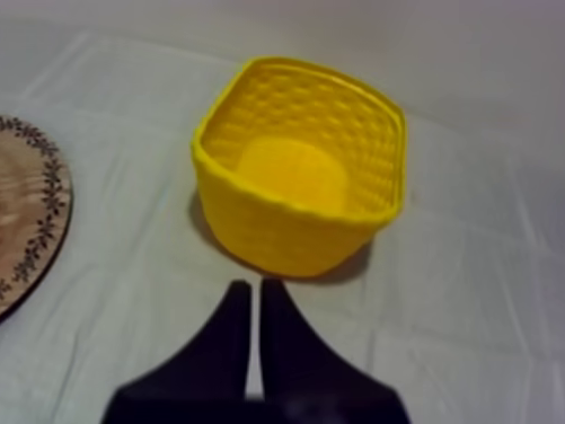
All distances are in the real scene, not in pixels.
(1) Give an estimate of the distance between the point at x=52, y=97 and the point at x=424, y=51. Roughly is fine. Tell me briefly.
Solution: roughly 521 mm
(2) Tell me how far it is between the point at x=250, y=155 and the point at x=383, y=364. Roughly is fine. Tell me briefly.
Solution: Estimated: 270 mm.
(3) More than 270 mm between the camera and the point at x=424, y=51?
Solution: yes
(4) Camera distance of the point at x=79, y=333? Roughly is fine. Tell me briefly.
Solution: About 321 mm from the camera.
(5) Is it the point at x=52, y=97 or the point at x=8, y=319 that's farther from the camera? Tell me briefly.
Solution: The more distant is the point at x=52, y=97.
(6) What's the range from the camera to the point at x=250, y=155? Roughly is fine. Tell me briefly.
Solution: I'd estimate 496 mm.
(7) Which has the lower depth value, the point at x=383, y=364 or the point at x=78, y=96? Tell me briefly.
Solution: The point at x=383, y=364 sits closer.
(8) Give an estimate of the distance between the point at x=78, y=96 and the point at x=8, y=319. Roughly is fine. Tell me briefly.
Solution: Best guess: 312 mm.
